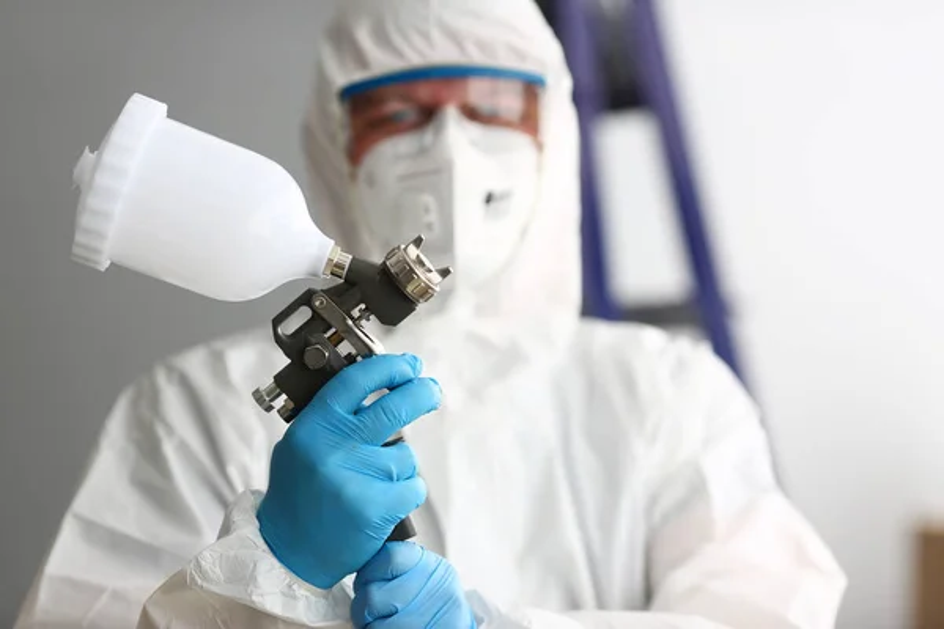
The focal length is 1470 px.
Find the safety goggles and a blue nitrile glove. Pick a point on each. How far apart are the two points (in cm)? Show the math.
Safety goggles: at (436, 95), depth ≈ 102.7 cm
Blue nitrile glove: at (346, 470), depth ≈ 77.9 cm
Gap in the image plane ≈ 24.1 cm
Depth gap = 102.7 - 77.9 = 24.8 cm
Straight-line distance = √(gap in the image plane² + depth gap²) = √(24.1² + 24.8²) = 34.6 cm
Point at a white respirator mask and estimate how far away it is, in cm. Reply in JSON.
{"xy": [452, 194], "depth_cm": 99.8}
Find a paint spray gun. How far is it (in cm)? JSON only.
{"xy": [239, 246], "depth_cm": 74.4}
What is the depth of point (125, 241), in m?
0.744
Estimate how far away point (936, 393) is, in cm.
133.1
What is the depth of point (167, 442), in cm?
96.2
